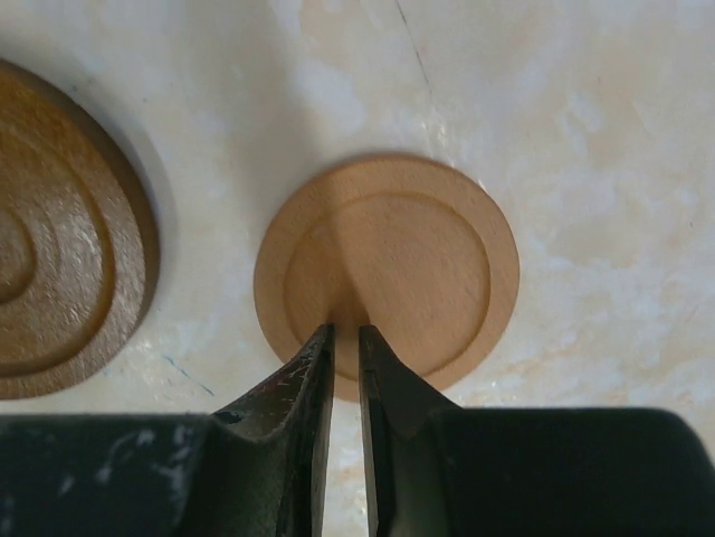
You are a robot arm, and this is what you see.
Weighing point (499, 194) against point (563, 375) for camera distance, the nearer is point (499, 194).
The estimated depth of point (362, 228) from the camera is 143 mm.
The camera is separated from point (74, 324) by 141 mm.
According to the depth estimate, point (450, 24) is 125 mm from the camera.
